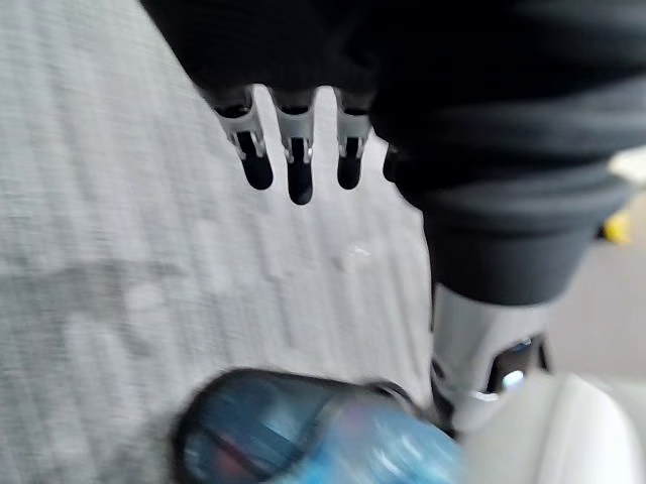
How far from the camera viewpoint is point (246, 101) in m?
0.115

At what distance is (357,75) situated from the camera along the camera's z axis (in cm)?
6.1

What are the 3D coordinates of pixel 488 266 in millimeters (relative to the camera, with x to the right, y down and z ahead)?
(27, 3, 54)

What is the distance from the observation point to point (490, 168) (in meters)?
0.048

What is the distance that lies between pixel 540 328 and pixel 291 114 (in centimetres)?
11.2

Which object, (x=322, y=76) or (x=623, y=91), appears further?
(x=322, y=76)

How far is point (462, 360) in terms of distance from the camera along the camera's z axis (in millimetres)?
69

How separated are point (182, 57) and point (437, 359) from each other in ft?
0.307

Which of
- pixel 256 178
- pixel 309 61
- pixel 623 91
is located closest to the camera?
pixel 623 91

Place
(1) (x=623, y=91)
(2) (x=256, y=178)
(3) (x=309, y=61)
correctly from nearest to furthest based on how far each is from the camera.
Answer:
(1) (x=623, y=91) → (3) (x=309, y=61) → (2) (x=256, y=178)

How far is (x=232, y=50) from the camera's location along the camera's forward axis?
0.065m

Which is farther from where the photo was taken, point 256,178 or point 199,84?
point 256,178

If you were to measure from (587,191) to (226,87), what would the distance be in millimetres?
82

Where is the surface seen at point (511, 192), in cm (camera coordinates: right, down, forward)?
(2.8, -0.9, 4.9)

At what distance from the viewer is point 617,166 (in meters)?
0.047

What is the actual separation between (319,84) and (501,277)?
0.183 feet

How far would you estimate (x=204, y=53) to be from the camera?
6.7 cm

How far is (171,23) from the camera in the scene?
6.1 cm

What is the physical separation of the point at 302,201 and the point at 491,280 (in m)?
0.141

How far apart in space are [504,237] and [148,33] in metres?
0.558

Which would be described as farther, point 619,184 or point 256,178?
point 256,178

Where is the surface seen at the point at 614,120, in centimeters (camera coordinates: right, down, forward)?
(4.0, -1.9, 4.3)

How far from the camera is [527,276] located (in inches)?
2.10
